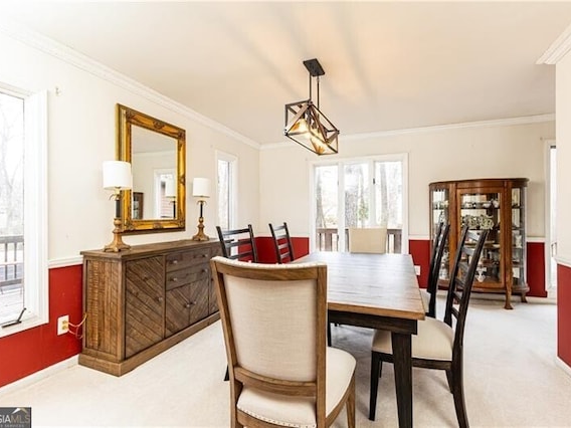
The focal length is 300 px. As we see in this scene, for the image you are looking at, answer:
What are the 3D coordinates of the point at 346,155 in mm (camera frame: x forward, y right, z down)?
(4788, 977, -939)

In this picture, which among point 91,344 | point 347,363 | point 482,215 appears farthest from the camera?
point 482,215

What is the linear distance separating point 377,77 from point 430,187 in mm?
2040

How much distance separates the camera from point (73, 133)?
2.42 m

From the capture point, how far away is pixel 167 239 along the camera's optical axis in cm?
332

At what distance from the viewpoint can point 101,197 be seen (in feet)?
8.57

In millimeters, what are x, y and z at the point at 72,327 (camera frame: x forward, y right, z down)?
(2370, -1651, 880)

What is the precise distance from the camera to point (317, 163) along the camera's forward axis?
4980 millimetres

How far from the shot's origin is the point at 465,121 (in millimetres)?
4023

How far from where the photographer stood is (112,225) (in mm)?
2722

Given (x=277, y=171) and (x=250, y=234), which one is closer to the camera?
(x=250, y=234)

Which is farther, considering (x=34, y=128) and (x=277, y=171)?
(x=277, y=171)

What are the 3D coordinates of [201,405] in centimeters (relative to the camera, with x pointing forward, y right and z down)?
(187, -52, 118)

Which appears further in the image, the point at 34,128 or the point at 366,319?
the point at 34,128

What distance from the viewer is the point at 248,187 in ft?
16.4

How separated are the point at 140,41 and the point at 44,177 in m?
1.20

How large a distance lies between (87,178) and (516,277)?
15.7ft

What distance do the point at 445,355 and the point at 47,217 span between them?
9.05 feet

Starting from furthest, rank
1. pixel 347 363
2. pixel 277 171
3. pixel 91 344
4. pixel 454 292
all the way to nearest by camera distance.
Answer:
pixel 277 171
pixel 91 344
pixel 454 292
pixel 347 363

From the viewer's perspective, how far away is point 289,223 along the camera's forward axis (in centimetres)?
516

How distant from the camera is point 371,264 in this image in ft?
8.38

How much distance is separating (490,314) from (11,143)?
473 centimetres

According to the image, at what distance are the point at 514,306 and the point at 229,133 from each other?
439 centimetres
